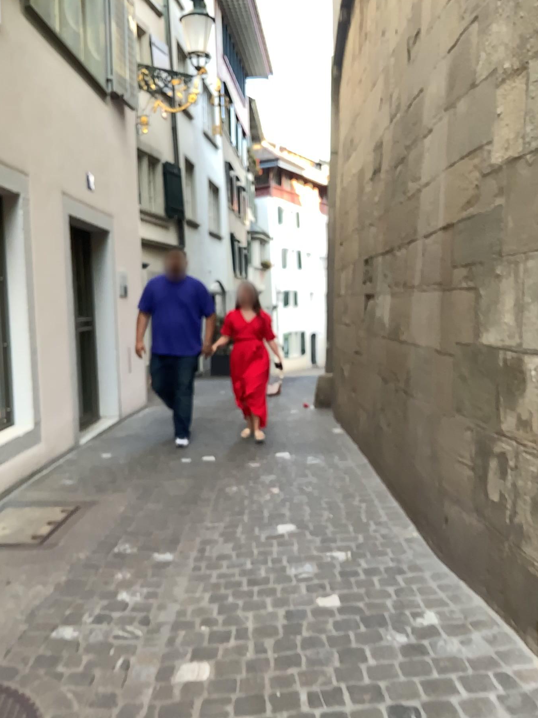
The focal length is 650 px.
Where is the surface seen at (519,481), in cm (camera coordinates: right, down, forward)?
(90, 44, 231)

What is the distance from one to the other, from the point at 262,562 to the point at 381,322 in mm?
2150

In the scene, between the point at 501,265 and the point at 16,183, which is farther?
the point at 16,183

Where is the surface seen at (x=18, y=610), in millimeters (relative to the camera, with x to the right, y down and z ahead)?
(-1039, 1044, 2696)

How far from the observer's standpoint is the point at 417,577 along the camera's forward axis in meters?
2.85

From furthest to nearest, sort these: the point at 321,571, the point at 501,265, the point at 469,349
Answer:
the point at 321,571
the point at 469,349
the point at 501,265

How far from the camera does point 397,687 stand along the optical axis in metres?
2.06

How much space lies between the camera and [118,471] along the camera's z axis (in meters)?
4.90

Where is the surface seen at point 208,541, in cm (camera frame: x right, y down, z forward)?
(-32, 97, 345)

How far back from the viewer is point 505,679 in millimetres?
2066

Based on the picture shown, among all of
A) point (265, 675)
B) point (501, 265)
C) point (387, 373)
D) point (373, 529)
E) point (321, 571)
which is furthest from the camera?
point (387, 373)

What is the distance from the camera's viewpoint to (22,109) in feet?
15.5

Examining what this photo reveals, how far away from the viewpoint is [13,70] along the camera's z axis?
4.56 meters

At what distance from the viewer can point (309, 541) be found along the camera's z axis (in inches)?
133

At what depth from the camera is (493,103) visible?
8.31ft

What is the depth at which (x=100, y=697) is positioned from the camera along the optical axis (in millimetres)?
2117

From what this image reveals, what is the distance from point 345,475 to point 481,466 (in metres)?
2.17

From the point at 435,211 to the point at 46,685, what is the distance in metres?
2.66

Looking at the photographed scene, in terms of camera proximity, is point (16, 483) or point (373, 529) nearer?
point (373, 529)

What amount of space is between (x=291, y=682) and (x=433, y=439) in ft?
5.02

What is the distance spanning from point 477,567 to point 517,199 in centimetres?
147

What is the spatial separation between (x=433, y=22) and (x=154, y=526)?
3.18 m

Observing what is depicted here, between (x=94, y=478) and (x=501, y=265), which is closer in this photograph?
(x=501, y=265)
